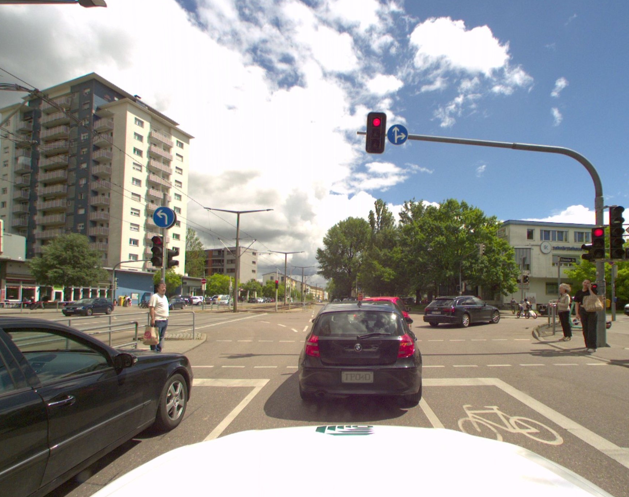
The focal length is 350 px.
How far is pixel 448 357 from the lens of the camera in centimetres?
783

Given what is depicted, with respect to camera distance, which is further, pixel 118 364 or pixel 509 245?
pixel 509 245

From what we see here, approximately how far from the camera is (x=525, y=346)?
9171mm

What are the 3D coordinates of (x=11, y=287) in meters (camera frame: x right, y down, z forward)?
(-38.82, 5.24, 48.06)

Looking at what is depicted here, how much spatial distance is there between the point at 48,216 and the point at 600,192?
87.3 meters

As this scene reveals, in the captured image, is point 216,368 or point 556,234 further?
point 556,234

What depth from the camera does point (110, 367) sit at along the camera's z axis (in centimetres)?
324

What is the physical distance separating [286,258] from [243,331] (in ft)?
164

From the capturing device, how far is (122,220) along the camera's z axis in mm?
65775

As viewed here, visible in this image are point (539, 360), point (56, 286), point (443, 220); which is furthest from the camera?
point (56, 286)

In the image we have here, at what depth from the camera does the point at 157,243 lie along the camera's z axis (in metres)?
71.1

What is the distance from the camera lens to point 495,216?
36.5 metres

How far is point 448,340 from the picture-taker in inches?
417

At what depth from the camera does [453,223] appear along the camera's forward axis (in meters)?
41.2

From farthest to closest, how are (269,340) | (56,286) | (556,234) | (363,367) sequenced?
1. (56,286)
2. (556,234)
3. (269,340)
4. (363,367)

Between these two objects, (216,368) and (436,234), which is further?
(436,234)

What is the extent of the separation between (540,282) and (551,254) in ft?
11.8

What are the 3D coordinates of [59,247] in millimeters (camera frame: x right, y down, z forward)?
(-31157, 133, 46069)

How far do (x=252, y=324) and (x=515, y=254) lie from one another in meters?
29.8

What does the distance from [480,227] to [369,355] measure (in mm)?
40109

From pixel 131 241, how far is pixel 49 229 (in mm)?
19148

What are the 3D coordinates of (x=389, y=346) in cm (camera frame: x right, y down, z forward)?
(96, 121, 425)

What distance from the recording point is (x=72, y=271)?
4423 centimetres
